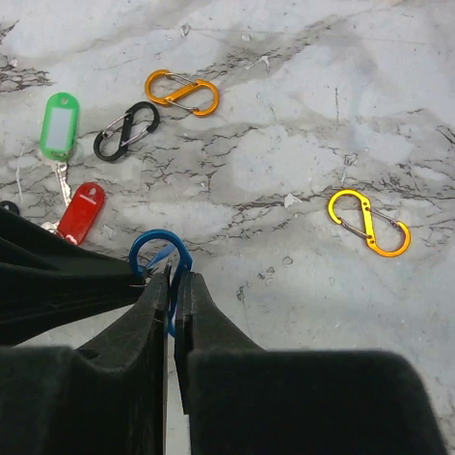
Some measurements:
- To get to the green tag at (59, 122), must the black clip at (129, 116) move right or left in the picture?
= left
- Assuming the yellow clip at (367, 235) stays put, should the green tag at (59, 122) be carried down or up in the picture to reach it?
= down
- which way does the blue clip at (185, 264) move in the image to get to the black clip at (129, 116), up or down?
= up
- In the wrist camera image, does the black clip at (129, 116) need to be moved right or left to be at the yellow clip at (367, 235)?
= right
